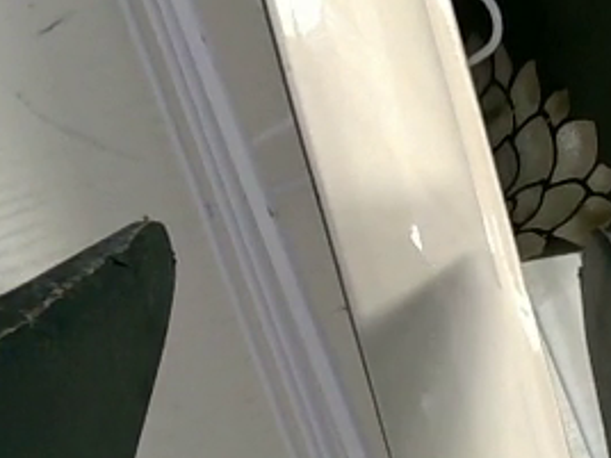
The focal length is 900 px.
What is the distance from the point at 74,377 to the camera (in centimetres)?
11.6

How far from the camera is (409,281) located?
151 mm

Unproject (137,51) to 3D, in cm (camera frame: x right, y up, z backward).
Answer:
(-5.2, 5.6, -28.5)

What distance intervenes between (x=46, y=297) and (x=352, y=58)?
6.3 cm

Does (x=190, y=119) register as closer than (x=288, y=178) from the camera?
Yes

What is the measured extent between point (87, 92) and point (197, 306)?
0.243 ft

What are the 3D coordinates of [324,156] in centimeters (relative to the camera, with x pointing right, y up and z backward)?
(0.3, 1.2, -14.1)

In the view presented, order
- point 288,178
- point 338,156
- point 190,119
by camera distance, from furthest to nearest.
point 288,178 → point 190,119 → point 338,156

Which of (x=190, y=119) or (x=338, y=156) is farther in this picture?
(x=190, y=119)

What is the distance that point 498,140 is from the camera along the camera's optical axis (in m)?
0.29

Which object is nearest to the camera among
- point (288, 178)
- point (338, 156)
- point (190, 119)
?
point (338, 156)

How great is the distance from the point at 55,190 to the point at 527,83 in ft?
0.48

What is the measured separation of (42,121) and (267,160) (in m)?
0.07

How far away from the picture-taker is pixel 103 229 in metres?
0.28

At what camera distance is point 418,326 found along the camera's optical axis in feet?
0.50

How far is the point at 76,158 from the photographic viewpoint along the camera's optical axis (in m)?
0.28

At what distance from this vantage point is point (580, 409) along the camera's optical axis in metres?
0.34

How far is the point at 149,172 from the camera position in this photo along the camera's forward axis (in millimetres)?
285

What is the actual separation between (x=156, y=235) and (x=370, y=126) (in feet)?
0.13

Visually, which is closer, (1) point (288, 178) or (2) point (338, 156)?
(2) point (338, 156)

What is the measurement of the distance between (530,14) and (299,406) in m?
0.14

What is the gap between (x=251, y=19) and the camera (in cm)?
30.2

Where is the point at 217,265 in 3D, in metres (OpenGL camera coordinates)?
(-0.027, -0.011, -0.291)
